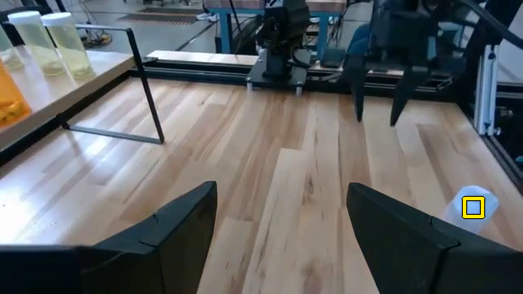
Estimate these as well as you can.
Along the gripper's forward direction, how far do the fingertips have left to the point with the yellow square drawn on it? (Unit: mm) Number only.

125

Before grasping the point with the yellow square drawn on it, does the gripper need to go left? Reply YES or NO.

NO.

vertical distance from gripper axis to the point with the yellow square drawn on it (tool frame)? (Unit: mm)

down 84

